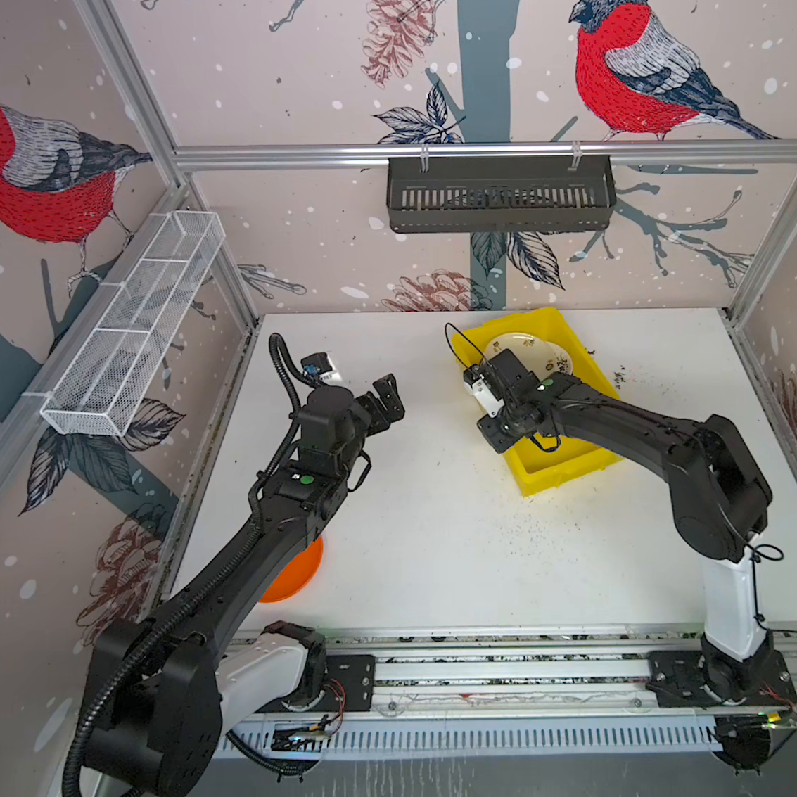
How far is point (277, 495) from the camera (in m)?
0.585
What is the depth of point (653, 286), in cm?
124.9
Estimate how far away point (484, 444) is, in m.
0.864
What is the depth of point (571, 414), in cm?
65.4
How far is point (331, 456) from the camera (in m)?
0.623
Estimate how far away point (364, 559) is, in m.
0.873
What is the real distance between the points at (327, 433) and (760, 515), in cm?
49.3
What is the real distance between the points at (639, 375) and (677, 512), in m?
0.620
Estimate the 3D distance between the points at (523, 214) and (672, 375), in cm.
48.1
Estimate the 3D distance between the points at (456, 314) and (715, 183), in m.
0.635
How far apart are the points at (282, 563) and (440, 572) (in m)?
0.373
